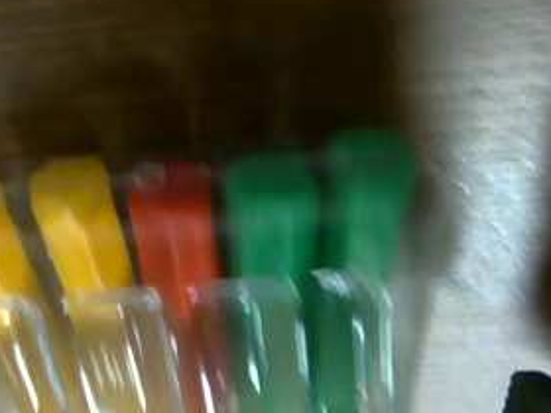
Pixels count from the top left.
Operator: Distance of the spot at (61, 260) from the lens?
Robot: The camera is 8.3cm from the spot at (61, 260).
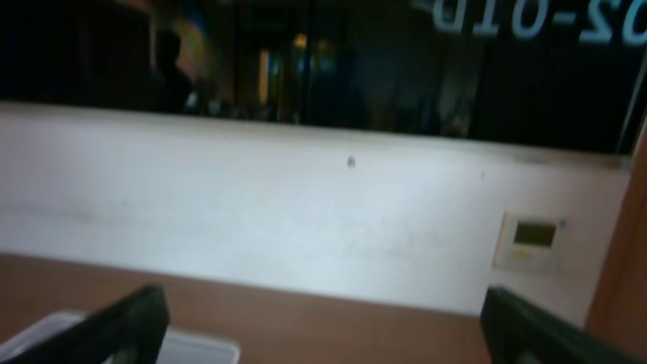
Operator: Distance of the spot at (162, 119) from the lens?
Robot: The camera is 75.4cm from the spot at (162, 119).
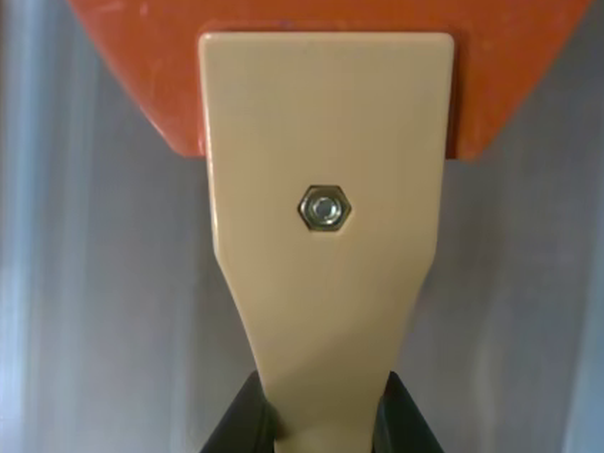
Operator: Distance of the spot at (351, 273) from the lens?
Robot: The camera is 7.0cm from the spot at (351, 273).
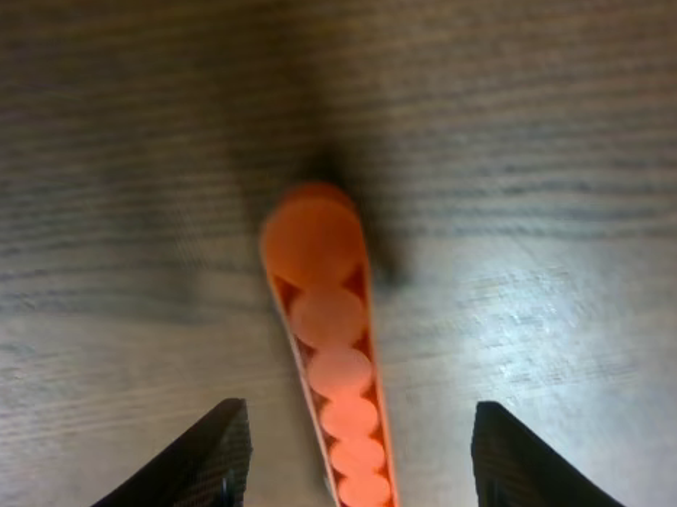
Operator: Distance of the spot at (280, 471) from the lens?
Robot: The camera is 14.2cm from the spot at (280, 471).
